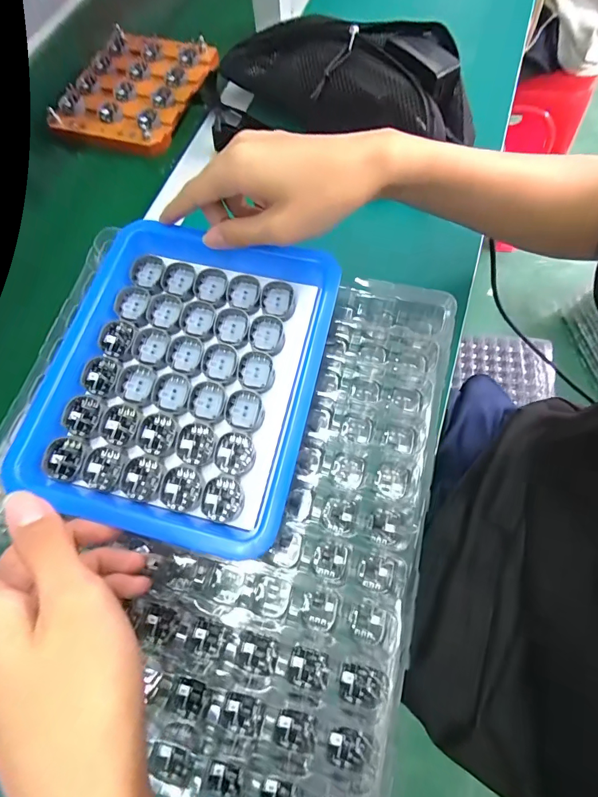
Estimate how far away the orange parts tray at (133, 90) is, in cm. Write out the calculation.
Edge pixels: (48, 126), (217, 51)
Actual size ≈ 23.0 cm
Size in pixels = √((217 - 48)² + (126 - 51)²) = 185 px
Focal length ≈ 380 px
Distance = focal length · actual size / size in pixels = 380 · 23.0 / 185 = 47.2 cm
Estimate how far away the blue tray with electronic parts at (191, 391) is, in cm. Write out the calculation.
Edge pixels: (196, 231), (118, 529)
Actual size ≈ 21.6 cm
Size in pixels = √((196 - 118)² + (529 - 231)²) = 308 px
Distance = focal length · actual size / size in pixels = 380 · 21.6 / 308 = 26.6 cm
